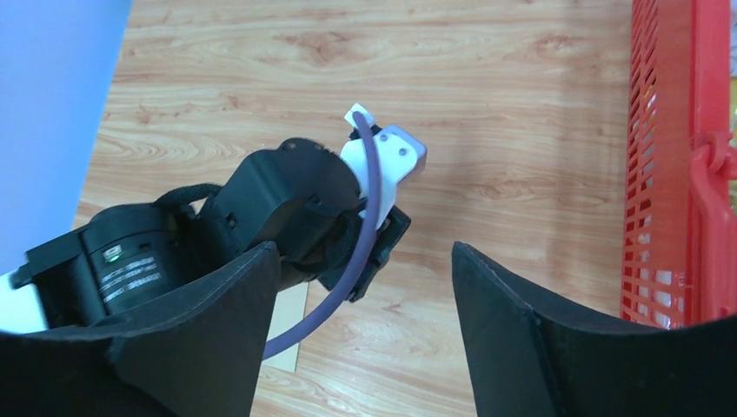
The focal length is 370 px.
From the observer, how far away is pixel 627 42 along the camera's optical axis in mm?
427

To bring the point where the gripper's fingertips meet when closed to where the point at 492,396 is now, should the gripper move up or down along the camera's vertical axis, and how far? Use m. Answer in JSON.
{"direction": "down", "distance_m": 0.034}

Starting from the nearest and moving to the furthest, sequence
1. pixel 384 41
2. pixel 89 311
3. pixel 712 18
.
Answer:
pixel 89 311
pixel 712 18
pixel 384 41

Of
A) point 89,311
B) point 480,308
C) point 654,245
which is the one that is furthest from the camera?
point 654,245

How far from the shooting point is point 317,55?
0.56 m

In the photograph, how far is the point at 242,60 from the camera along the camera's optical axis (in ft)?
1.97

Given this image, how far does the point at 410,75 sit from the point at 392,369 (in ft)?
1.25

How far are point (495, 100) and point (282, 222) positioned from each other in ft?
1.19

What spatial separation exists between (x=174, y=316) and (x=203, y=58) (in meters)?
0.66

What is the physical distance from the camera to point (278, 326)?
50.0 cm

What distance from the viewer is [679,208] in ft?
0.78

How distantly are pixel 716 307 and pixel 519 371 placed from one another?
157 millimetres

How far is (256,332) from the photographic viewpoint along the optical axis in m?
0.12

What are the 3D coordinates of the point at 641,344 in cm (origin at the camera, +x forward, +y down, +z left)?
(4.6, 1.7, -3.5)

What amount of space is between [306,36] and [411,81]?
191 mm

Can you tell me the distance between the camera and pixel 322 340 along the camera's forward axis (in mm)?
478

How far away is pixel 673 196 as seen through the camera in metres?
0.25

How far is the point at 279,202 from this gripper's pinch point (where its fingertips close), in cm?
5.4

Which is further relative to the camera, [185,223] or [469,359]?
[185,223]

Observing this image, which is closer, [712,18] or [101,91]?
[712,18]

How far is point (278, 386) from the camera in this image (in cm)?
48.5

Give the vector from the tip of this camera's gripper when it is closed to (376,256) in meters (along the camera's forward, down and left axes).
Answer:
(0.174, 0.026, -0.016)

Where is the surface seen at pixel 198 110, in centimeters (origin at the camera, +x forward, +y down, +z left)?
(61.1, -15.7, 27.3)

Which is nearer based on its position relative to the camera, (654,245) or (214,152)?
(654,245)

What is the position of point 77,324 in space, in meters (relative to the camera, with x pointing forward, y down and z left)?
(0.176, 0.056, 0.137)

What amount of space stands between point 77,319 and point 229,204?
89mm

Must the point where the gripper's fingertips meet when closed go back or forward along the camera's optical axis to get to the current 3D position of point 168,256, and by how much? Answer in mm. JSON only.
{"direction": "forward", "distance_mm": 47}
